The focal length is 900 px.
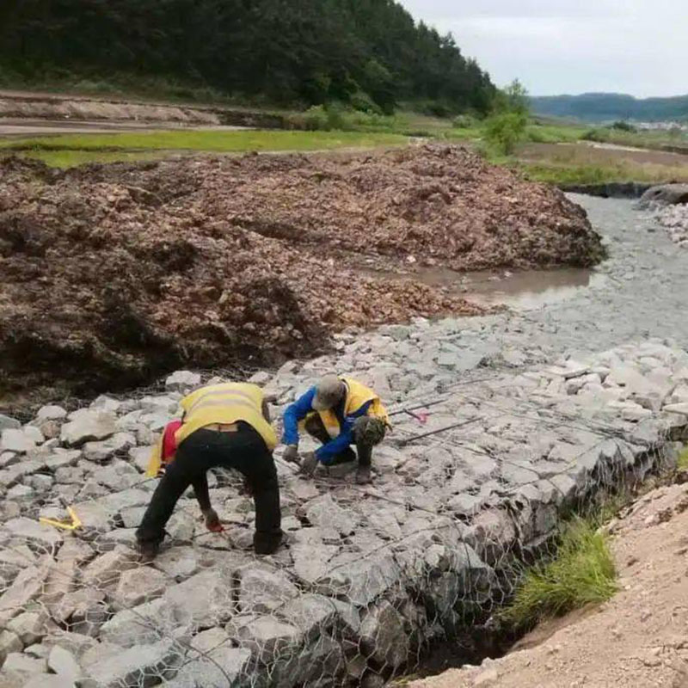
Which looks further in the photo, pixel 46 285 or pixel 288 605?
pixel 46 285

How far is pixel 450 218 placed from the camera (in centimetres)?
2228

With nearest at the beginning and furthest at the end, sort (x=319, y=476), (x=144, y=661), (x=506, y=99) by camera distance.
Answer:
(x=144, y=661) → (x=319, y=476) → (x=506, y=99)

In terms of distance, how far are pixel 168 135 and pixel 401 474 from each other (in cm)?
2895

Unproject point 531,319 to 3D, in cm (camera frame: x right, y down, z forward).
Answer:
(298, -39, 1433)

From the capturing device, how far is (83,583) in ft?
18.0

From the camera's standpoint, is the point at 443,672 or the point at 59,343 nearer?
the point at 443,672

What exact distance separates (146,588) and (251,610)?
0.66 m

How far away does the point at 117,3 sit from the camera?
2286 inches

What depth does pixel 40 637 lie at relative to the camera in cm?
498

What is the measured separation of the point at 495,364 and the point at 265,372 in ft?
9.18

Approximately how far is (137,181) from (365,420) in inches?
627

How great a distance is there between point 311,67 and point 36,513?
222ft

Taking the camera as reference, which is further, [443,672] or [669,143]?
[669,143]

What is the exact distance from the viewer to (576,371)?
10.2 meters

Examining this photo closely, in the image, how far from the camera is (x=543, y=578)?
6.14 metres

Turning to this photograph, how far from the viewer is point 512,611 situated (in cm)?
617

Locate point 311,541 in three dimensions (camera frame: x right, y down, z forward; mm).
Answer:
(-220, 1343, 6125)

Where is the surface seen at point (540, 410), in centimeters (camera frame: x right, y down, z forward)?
(197, 67, 902)

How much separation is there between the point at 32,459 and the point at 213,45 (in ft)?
201

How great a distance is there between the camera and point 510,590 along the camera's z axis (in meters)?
6.45

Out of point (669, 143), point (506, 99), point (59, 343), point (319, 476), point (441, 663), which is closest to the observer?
point (441, 663)

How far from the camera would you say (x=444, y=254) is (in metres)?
20.8
